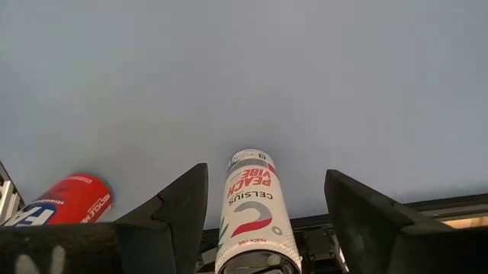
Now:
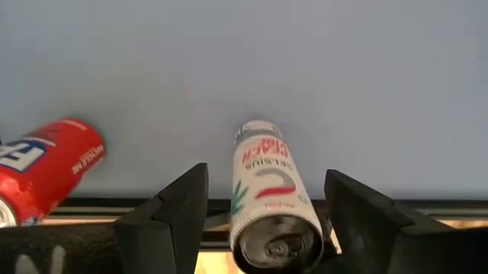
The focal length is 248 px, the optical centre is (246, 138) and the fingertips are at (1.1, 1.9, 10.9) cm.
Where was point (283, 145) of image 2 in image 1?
[267, 173]
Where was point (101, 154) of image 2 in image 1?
[108, 203]
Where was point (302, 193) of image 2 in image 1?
[278, 223]
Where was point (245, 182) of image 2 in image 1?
[227, 219]
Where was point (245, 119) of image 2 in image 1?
[236, 149]
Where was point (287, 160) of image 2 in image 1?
[268, 189]
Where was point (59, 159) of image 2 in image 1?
[68, 215]
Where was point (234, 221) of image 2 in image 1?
[217, 257]
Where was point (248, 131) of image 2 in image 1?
[236, 162]
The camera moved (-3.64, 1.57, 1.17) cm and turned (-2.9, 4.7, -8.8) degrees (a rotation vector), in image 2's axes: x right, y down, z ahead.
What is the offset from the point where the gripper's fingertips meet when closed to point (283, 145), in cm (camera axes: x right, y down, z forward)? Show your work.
Match in image 1: (267, 173)
Lens distortion: small
Corrected for the turn = (267, 173) rotated by (2.9, -4.7, 8.8) degrees = (242, 161)
Shift in x = 242 - 283 = -41 px
Pixels from centre = 242 - 246 = -4 px
Depth = (focal length * move right - pixels from centre * move ahead) / shift = (248 * (-3.64) - (-4) * 1.17) / (-41) = (-902.72 - (-4.68)) / (-41) = -898.04 / (-41) = 21.9 cm
Right of the camera = (x - centre x) * depth / focal length = (283 - 246) * 21.9 / 248 = 3.3 cm
Down from the camera = (y - centre y) * depth / focal length = (145 - 138) * 21.9 / 248 = 0.6 cm
From the fingertips = (right, down, depth) - fingertips = (3.3, 0.6, 21.9) - (1.1, 1.9, 10.9) = (2.2, -1.3, 11.0) cm
If I closed now, would that point be between the fingertips? no
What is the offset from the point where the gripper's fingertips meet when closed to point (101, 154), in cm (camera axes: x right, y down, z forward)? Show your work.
Match in image 1: (108, 203)
Lens distortion: small
Corrected for the turn = (108, 203) rotated by (2.9, -4.7, 8.8) degrees = (74, 169)
Shift in x = 74 - 101 = -27 px
Pixels from centre = 74 - 246 = -172 px
Depth = (focal length * move right - pixels from centre * move ahead) / shift = (248 * (-3.64) - (-172) * 1.17) / (-27) = (-902.72 - (-201.24)) / (-27) = -701.48 / (-27) = 26.0 cm
Right of the camera ~ -15.4 cm
Down from the camera ~ 1.8 cm
From the fingertips = (right, down, depth) - fingertips = (-15.4, 1.8, 26.0) - (1.1, 1.9, 10.9) = (-16.5, -0.1, 15.1) cm
If I closed now, would that point be between the fingertips? no
